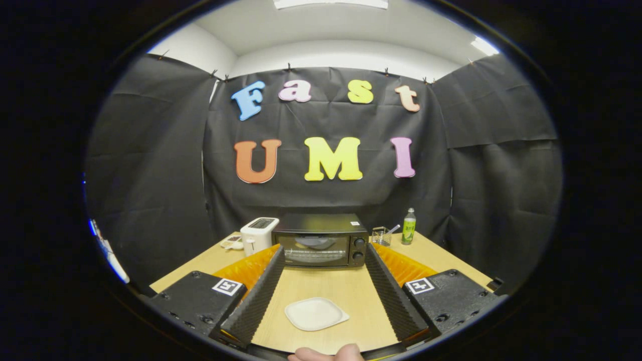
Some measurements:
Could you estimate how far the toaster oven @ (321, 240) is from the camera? 51.2 cm
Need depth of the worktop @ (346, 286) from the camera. 43.5 cm
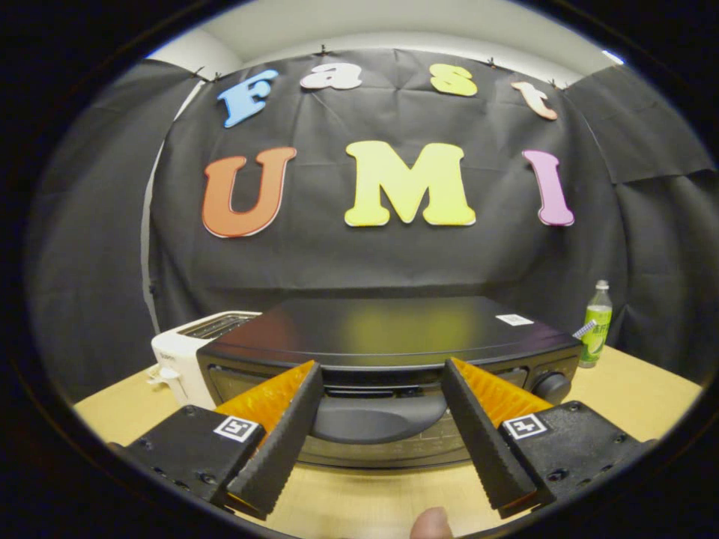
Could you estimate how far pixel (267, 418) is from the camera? 8.2 cm
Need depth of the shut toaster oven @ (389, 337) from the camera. 19.9 cm
